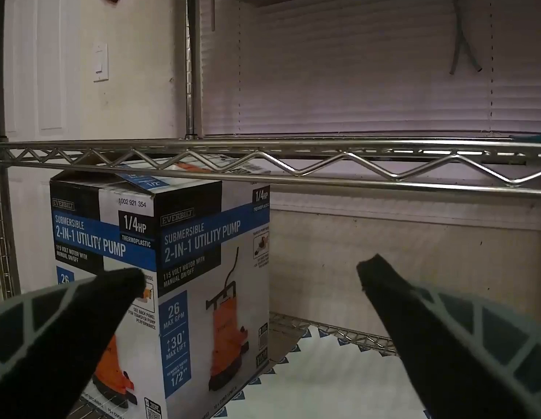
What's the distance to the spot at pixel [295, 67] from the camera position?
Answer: 0.833 meters
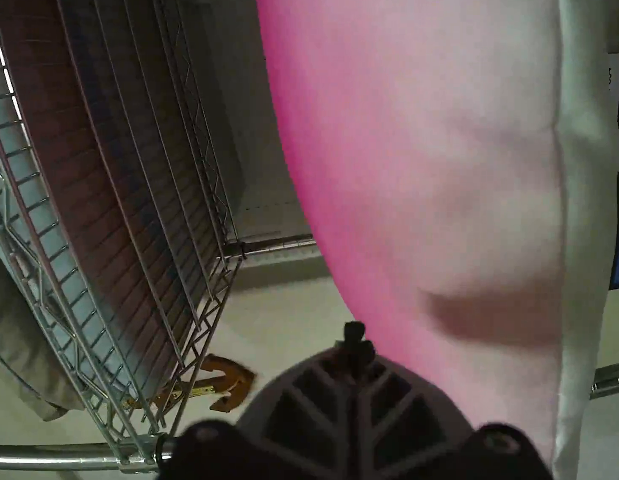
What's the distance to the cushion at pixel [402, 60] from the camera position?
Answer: 0.121 meters
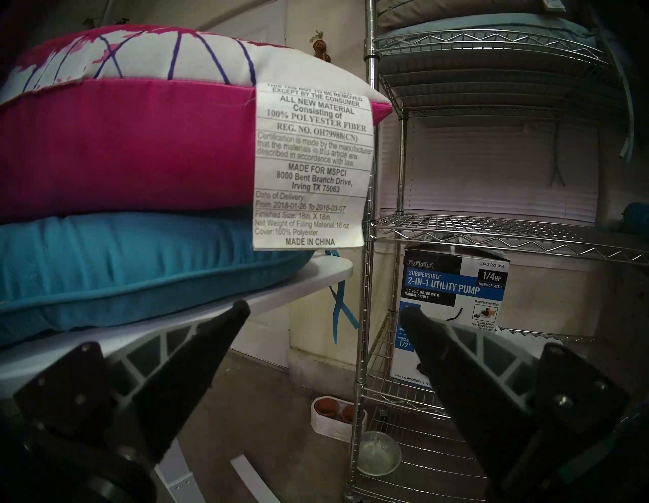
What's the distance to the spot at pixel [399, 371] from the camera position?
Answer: 0.565 meters
